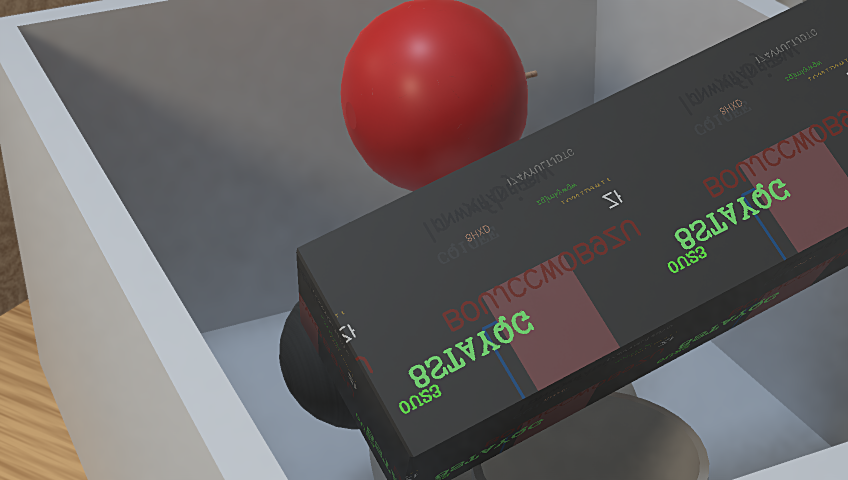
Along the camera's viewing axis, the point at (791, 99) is 46.7 centimetres out.
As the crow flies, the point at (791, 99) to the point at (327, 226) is 30.3 centimetres.
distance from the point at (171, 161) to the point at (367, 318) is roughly 26.4 centimetres
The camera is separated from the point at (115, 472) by 53.9 centimetres.
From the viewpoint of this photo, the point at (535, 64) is 73.0 centimetres away.
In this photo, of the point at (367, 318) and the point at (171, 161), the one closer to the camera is the point at (367, 318).
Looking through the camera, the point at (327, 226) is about 72.2 centimetres away.
